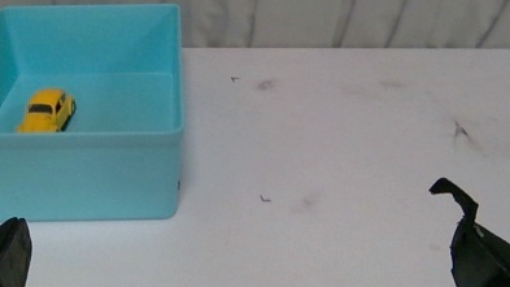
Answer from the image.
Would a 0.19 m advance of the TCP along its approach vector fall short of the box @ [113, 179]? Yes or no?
yes
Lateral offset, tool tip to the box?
left: 0.069 m
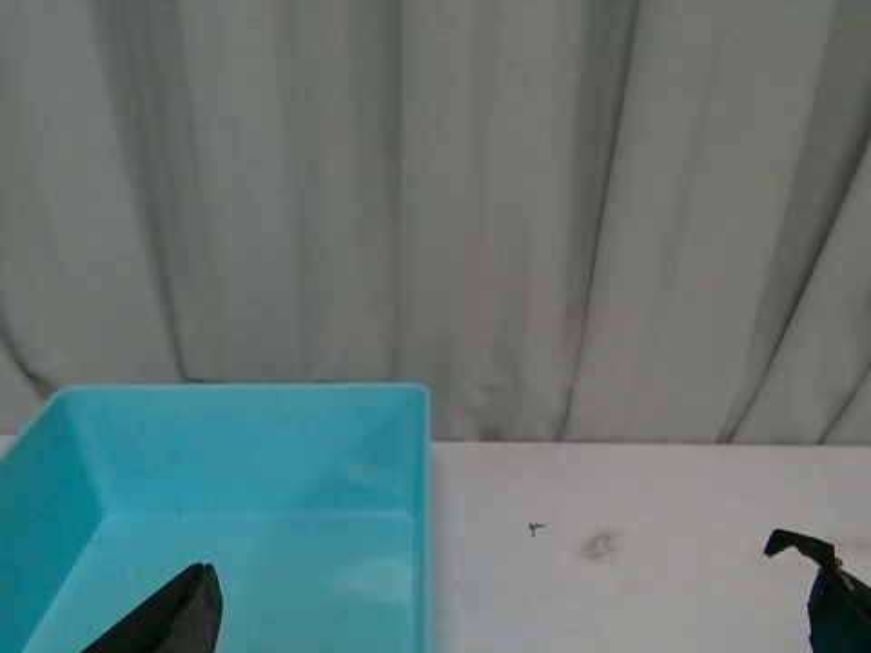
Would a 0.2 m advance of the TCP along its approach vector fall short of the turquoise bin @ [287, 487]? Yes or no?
yes
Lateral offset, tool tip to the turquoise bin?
left: 0.112 m
